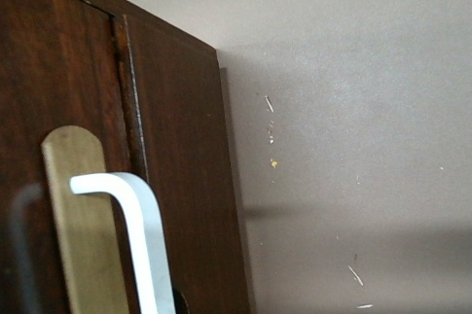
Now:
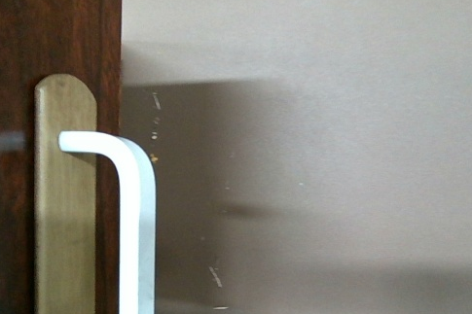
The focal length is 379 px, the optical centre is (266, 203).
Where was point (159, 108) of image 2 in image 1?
[272, 111]
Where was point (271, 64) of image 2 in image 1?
[392, 45]
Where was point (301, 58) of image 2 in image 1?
[427, 33]
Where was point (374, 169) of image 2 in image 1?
out of view
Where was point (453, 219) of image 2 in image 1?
out of view
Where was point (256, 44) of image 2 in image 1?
[373, 25]
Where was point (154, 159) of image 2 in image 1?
[274, 164]
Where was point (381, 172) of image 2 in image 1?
out of view
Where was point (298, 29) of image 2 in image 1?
[420, 1]
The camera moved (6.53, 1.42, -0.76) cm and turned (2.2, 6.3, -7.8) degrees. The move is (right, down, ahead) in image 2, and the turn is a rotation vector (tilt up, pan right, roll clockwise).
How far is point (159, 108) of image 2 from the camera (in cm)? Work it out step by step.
Same point in image 1: (272, 111)
Lens distortion: small
Corrected for the turn = (272, 111) rotated by (-2.2, -6.3, 7.8) degrees = (242, 125)
Disparity in x = 242 − 159 = 83 px
Pixels from centre = 242 − 266 = -24 px
Depth = (focal length × move right − pixels from centre × move ahead) ÷ disparity = (379 × 6.53 − (-24) × (-0.76)) ÷ 83 = (2474.87 − 18.24) ÷ 83 = 2456.63 ÷ 83 = 29.6 cm
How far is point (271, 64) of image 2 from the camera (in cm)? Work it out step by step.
Same point in image 1: (392, 45)
Lens distortion: small
Corrected for the turn = (392, 45) rotated by (-2.2, -6.3, 7.8) degrees = (364, 81)
Disparity in x = 364 − 271 = 93 px
Pixels from centre = 364 − 266 = 98 px
Depth = (focal length × move right − pixels from centre × move ahead) ÷ disparity = (379 × 6.53 − 98 × (-0.76)) ÷ 93 = (2474.87 − (-74.48)) ÷ 93 = 2549.35 ÷ 93 = 27.4 cm
